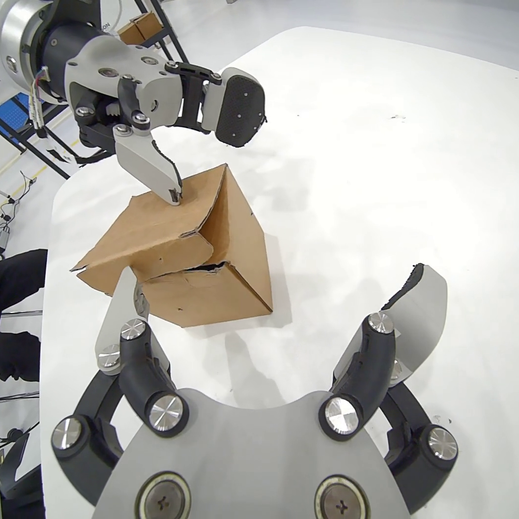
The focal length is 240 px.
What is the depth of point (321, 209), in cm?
21.7
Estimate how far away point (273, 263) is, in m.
0.21
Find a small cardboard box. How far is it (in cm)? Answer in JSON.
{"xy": [197, 256], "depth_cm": 11.3}
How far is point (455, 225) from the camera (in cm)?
16.6
